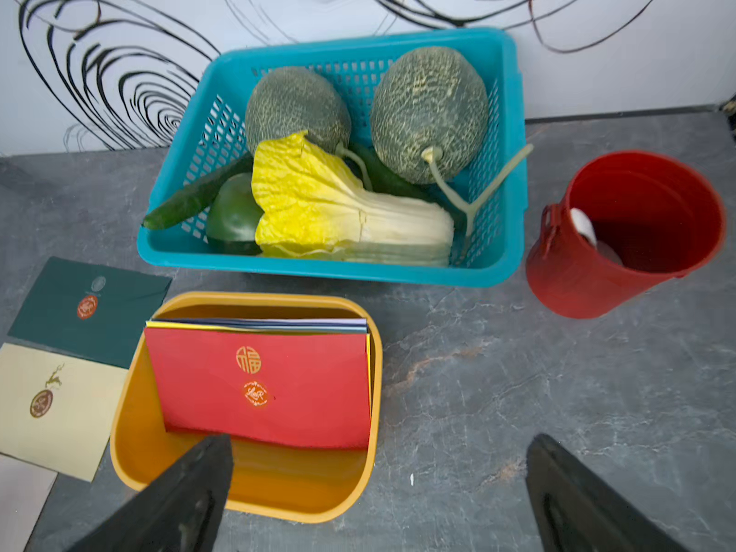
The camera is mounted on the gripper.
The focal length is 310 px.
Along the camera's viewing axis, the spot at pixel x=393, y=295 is 0.347 metres out.
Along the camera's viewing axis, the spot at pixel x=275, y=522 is 0.296 metres out.
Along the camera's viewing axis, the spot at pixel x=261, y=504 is 0.245 metres out.
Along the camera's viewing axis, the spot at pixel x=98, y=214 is 0.485 metres out.
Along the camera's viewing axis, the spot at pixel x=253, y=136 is 0.332 metres out.
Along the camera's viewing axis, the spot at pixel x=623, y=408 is 0.268 metres out.
